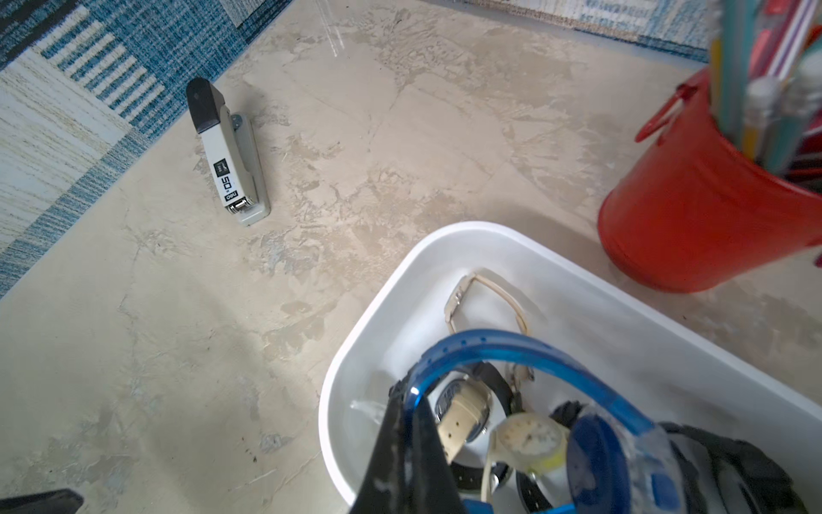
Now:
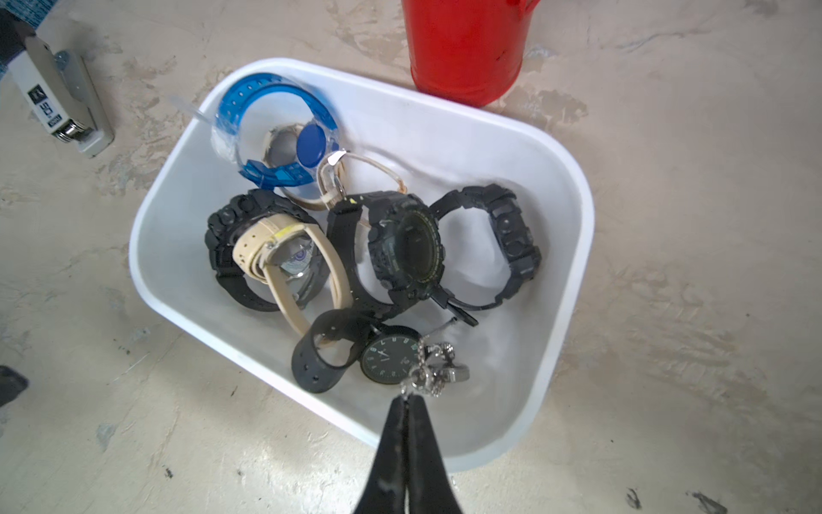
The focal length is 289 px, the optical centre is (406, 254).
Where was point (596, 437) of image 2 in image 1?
out of view
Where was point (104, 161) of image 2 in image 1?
[257, 233]
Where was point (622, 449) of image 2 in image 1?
out of view
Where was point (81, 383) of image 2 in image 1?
[203, 478]
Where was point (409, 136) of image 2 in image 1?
[627, 338]
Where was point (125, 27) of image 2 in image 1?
[294, 101]
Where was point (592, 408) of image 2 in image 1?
out of view
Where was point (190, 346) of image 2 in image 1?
[321, 478]
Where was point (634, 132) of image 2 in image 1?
out of view
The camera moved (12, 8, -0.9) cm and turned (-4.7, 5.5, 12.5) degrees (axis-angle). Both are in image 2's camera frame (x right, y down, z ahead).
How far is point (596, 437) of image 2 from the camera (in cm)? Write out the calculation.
In image 1: out of view, so can't triangulate
Estimated depth ~ 17.2 cm
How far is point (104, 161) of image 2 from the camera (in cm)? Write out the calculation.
In image 1: (257, 233)
Lens distortion: small
Corrected for the turn = (257, 233) rotated by (4.7, -5.5, -12.5) degrees = (216, 245)
Shift in x = 216 - 104 = 112 px
Pixels from centre = 216 - 406 = -190 px
Depth = (focal length * move right - pixels from centre * move ahead) / shift = (289 * 12 - (-190) * (-0.9)) / 112 = (3468 - 171) / 112 = 3297 / 112 = 29.4 cm
